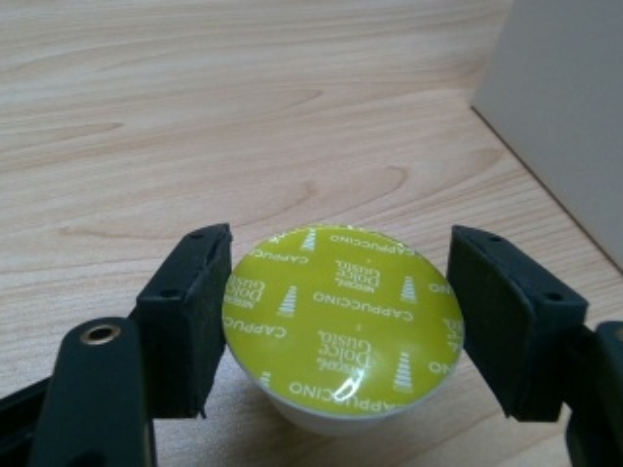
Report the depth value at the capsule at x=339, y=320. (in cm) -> 8.4 centimetres
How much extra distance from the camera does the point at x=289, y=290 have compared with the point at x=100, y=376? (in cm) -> 3.2 centimetres
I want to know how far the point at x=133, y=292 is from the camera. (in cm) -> 14.2 centimetres
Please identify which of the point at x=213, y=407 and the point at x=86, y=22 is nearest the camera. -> the point at x=213, y=407
